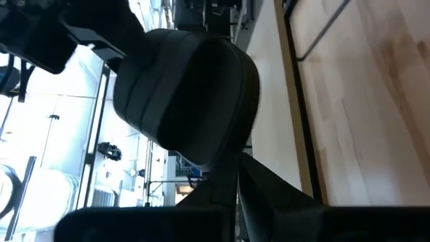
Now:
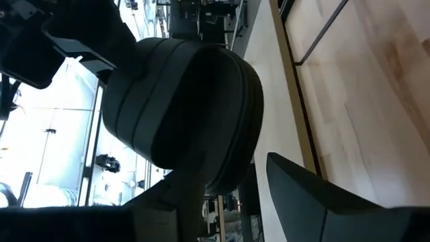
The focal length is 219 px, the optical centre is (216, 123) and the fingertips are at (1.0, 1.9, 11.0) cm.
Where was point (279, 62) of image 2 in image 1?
[278, 57]
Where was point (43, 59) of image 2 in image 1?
[58, 46]
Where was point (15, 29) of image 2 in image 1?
[33, 17]
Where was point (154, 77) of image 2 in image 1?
[160, 68]
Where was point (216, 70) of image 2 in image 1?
[216, 64]
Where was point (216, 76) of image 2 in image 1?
[216, 70]
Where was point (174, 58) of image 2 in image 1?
[180, 49]
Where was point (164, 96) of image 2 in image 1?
[169, 86]
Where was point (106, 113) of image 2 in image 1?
[117, 98]
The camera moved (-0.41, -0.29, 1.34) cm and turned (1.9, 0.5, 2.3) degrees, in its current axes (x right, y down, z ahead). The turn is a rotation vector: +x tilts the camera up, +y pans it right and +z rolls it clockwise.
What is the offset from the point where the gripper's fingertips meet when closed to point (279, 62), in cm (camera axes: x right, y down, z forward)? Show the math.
Match in image 1: (278, 57)
Lens distortion: small
With the camera's turn undone = (278, 57) rotated by (-1.9, -0.5, -2.3) degrees = (273, 63)
Parallax in x = 273 - 279 = -6 px, too small to triangulate
Estimated depth ≈ 29.6 cm
Right of the camera = (x - centre x) * depth / focal length = (279 - 216) * 29.6 / 219 = 8.5 cm
Down from the camera = (y - centre y) * depth / focal length = (62 - 123) * 29.6 / 219 = -8.2 cm
From the fingertips = (right, down, depth) - fingertips = (8.5, -8.2, 29.6) - (1.0, 1.9, 11.0) = (7.5, -10.1, 18.6) cm
Would the fingertips close on that exact spot? no
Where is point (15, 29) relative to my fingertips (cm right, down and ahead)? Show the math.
Match in image 1: (33, 17)
Lens distortion: small, but the point shifts too little to triangulate reliably
Estimated depth ≈ 18.2 cm
Right of the camera ≈ -17.0 cm
Down from the camera ≈ -7.9 cm
From the fingertips = (right, down, depth) - fingertips = (-17.0, -7.9, 18.2) - (1.0, 1.9, 11.0) = (-18.0, -9.8, 7.2) cm
Would the fingertips close on that exact spot? no
